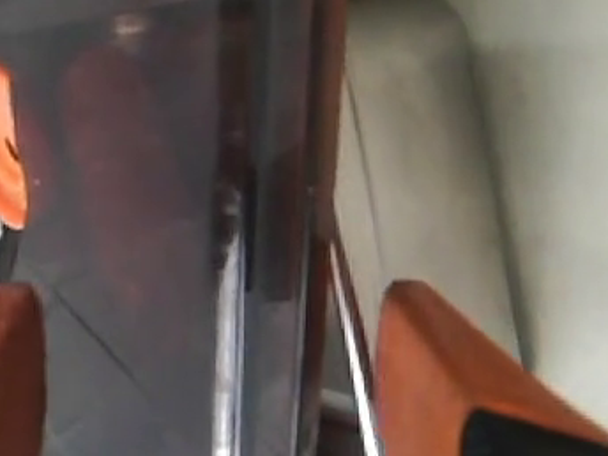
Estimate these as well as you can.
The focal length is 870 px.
Q: Quick check: how far is the spot at pixel x=562, y=48 from the spot at pixel x=308, y=91 (millimetres)? No need to be exact. Tell me briefly.
A: Roughly 64 mm.
Q: camera to the spot at pixel x=554, y=11 distance pls
Answer in millimetres. No need to be exact. Answer in a sentence.
A: I'd say 159 mm.
Q: Compute the depth of the spot at pixel x=562, y=48 in camera coordinates. Answer in millimetres. No need to be exact. Tell me briefly.
A: Around 161 mm.
Q: Please tell me whether the spot at pixel x=439, y=80 or the spot at pixel x=308, y=91 is farther from the camera. Tell me briefly.
A: Probably the spot at pixel x=439, y=80.
Q: Find the depth of the spot at pixel x=536, y=248. Answer in millimetres. No need to be exact. Tell me briefly.
A: Estimated at 179 mm.
Q: distance from camera to the spot at pixel x=541, y=140 (millimetres)? No need to be exact. Answer in a sentence.
A: That's 170 mm.
Q: Based on this photo, what's the distance between the spot at pixel x=267, y=147 and the spot at pixel x=554, y=11 (millimetres)? No need to be exact. Tell me briefly.
A: ~69 mm
Q: Straight-line distance, the spot at pixel x=439, y=80 to the spot at pixel x=536, y=248 (millimetres)? No need to be exact. Tell me briefly.
A: Just about 41 mm.
